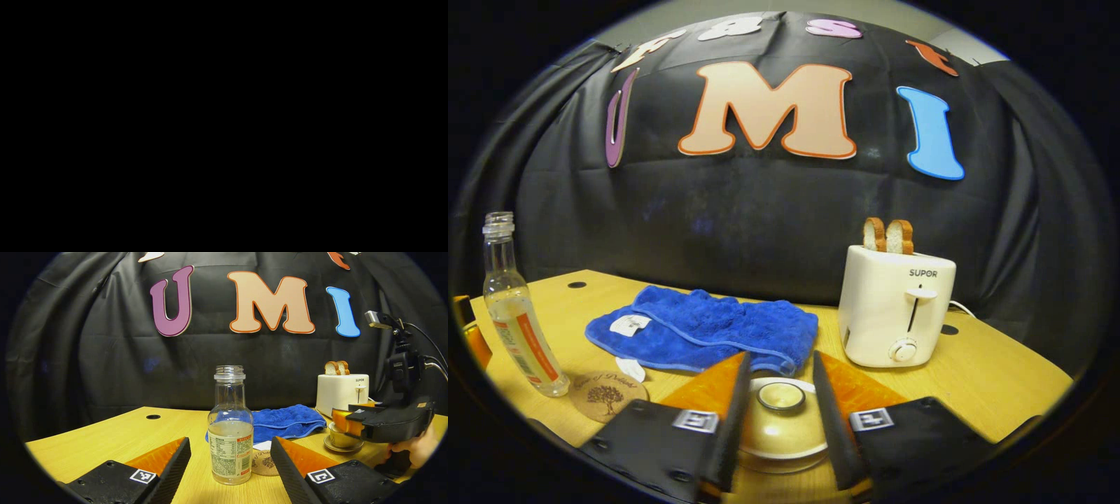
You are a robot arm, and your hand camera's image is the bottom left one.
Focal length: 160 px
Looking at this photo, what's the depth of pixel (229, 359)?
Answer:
~0.575 meters
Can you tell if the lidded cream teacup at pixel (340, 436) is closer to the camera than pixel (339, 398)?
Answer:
Yes
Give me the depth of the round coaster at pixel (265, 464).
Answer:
~0.232 meters
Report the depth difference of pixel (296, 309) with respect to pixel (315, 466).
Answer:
~0.438 meters
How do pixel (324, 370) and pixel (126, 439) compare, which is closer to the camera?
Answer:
Pixel (126, 439)
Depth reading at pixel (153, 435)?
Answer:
~0.371 meters
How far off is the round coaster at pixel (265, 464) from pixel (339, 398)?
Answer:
~0.313 meters
